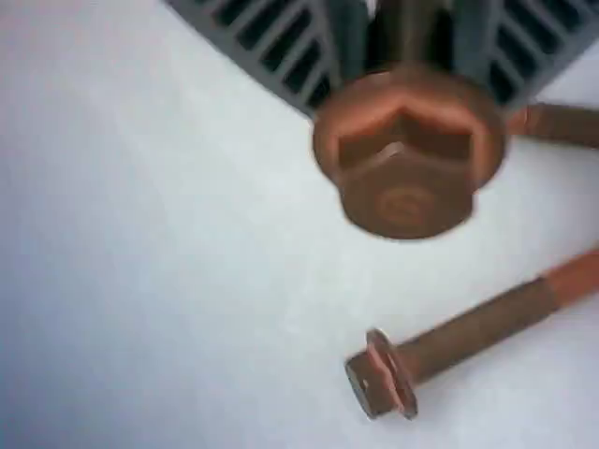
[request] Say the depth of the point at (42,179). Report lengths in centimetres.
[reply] 22.9 centimetres
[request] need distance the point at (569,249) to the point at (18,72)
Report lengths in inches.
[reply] 11.5 inches
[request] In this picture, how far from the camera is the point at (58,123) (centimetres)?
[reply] 22.0 centimetres
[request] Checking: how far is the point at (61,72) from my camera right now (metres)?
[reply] 0.213 metres
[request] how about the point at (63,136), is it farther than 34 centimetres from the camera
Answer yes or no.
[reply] No
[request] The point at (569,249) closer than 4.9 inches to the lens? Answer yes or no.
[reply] No
